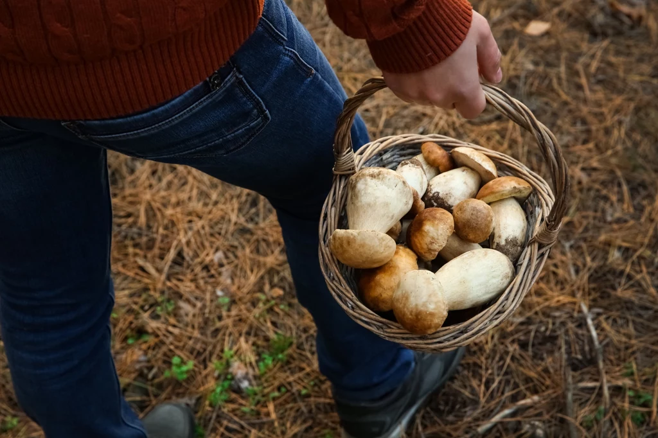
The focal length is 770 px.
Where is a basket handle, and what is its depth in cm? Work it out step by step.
Pixel: (505, 110)
Opposite edges: (341, 114), (567, 171)
Span in pixels = √((567 - 341)² + (171 - 114)²) = 233 px
Real span ≈ 23.6 cm
Distance = focal length × real span / span in pixels = 770 × 23.6 / 233 = 78.0 cm
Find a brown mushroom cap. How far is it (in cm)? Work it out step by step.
Pixel: (362, 248)
Opposite edges: (329, 244), (394, 251)
Span in pixels = √((394 - 329)² + (251 - 244)²) = 65 px
Real span ≈ 6.9 cm
Distance = focal length × real span / span in pixels = 770 × 6.9 / 65 = 81.7 cm
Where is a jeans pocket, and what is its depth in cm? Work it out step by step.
Pixel: (187, 122)
Opposite edges: (74, 132), (266, 108)
Span in pixels = √((266 - 74)² + (132 - 108)²) = 193 px
Real span ≈ 17.8 cm
Distance = focal length × real span / span in pixels = 770 × 17.8 / 193 = 71.0 cm
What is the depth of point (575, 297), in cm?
123.3
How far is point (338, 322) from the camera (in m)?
0.985
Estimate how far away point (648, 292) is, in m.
1.227
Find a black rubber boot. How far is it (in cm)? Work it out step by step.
Pixel: (398, 401)
Opposite edges: (344, 436), (464, 350)
Span in pixels = √((464 - 344)² + (436 - 350)²) = 148 px
Real span ≈ 21.2 cm
Distance = focal length × real span / span in pixels = 770 × 21.2 / 148 = 110.3 cm
